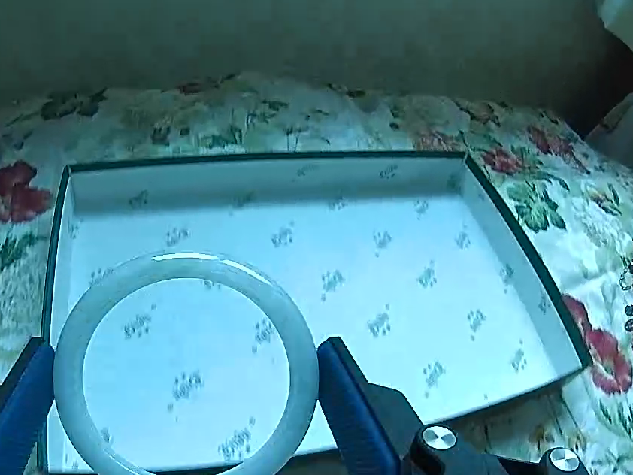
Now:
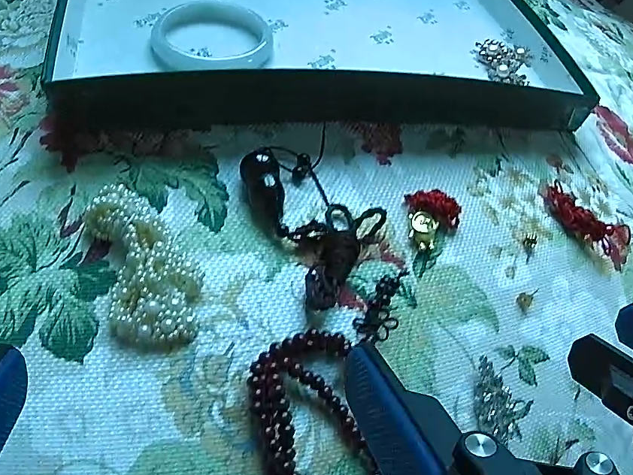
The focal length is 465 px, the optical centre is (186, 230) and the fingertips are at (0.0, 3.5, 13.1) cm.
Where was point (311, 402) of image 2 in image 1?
out of view
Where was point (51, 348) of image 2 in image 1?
out of view
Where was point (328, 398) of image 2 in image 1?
out of view
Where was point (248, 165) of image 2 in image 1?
out of view
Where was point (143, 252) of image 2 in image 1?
out of view
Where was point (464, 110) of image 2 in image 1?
[454, 420]
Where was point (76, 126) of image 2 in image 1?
out of view
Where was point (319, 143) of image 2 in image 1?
out of view
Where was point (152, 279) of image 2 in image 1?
out of view
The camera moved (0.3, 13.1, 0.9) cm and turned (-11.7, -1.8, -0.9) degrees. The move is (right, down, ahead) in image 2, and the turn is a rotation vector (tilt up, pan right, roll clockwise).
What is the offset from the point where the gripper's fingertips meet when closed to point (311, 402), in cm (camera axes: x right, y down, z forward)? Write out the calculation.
In image 1: out of view, so can't triangulate
Depth ≈ 15.3 cm
Right of the camera ≈ 4.5 cm
Down from the camera ≈ 6.1 cm
Offset = (right, down, depth) - fingertips = (4.5, 6.1, 15.3) - (0.0, 3.5, 13.1) = (4.5, 2.6, 2.2) cm
Between the fingers? no
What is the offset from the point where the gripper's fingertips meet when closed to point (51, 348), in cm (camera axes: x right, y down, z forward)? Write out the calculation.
In image 1: out of view, so can't triangulate
Depth ≈ 16.4 cm
Right of the camera ≈ -5.0 cm
Down from the camera ≈ 4.4 cm
Offset = (right, down, depth) - fingertips = (-5.0, 4.4, 16.4) - (0.0, 3.5, 13.1) = (-5.0, 0.9, 3.3) cm
Between the fingers? no
